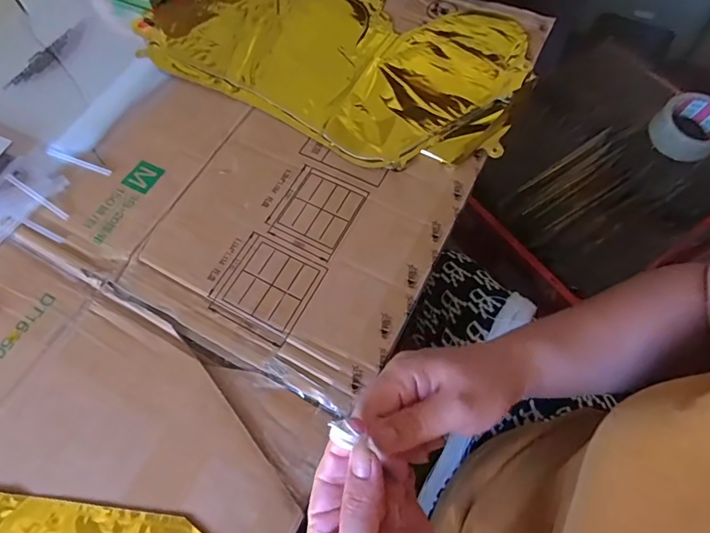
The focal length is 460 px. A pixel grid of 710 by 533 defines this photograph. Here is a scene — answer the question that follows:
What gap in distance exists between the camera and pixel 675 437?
236 millimetres

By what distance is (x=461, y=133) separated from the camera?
47.8 centimetres

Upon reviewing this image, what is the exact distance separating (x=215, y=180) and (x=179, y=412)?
0.221 meters

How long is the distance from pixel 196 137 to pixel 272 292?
20.1cm

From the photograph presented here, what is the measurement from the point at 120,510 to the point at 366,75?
46.2 cm

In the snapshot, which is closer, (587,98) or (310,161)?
(310,161)

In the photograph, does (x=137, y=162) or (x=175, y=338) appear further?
(x=137, y=162)

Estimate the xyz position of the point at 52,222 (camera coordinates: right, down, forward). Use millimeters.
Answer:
(-294, -43, 435)

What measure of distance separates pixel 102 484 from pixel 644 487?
13.50 inches

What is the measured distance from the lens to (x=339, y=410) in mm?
368

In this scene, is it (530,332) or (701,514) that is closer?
(701,514)

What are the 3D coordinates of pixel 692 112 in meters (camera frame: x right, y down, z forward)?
(0.567, -0.261, 0.806)

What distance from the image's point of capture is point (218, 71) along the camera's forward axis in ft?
1.700

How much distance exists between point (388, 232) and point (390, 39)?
257 millimetres

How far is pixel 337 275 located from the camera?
16.38 inches

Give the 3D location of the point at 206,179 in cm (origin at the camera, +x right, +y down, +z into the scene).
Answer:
(-14.9, -8.7, 45.5)

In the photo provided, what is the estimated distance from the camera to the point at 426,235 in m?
0.433

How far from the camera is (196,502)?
332 mm

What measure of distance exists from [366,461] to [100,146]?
428 millimetres

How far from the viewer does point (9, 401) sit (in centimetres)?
35.9

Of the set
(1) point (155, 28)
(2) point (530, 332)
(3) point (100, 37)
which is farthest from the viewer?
(3) point (100, 37)

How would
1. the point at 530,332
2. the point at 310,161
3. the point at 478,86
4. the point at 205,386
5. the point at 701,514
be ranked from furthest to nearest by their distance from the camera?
the point at 478,86, the point at 310,161, the point at 205,386, the point at 530,332, the point at 701,514

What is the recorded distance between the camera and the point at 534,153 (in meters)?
0.734
